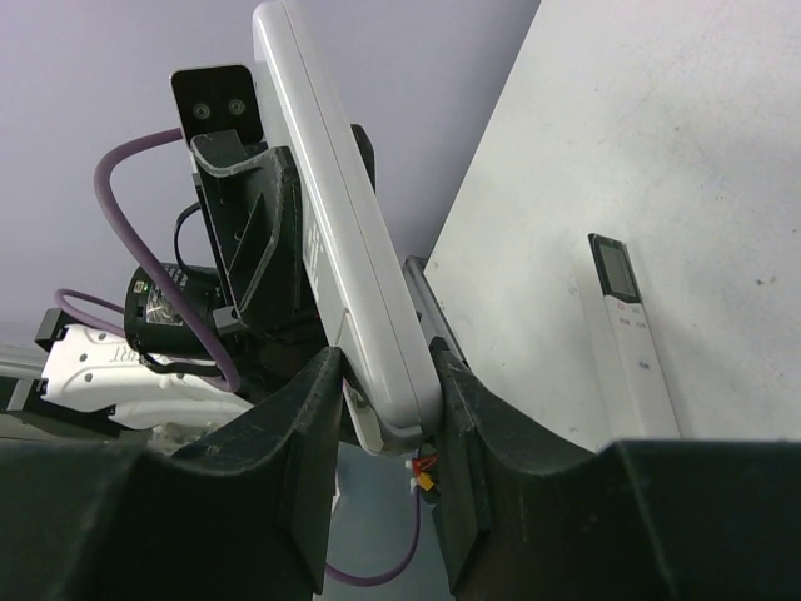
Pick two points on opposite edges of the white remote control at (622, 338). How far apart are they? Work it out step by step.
Real size ≈ 3.6 cm
Edges: (592, 347), (650, 331)
Size in pixels = sqrt((650 - 592)^2 + (347 - 331)^2) = 60 px
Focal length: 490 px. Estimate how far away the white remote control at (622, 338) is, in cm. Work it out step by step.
Distance = focal length * real size / size in pixels = 490 * 3.6 / 60 = 29.4 cm
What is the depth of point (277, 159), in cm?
15.3
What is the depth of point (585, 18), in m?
0.449
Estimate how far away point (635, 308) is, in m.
0.309
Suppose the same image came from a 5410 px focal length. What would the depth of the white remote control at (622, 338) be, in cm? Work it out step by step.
Distance = focal length * real size / size in pixels = 5410 * 3.6 / 60 = 324.6 cm
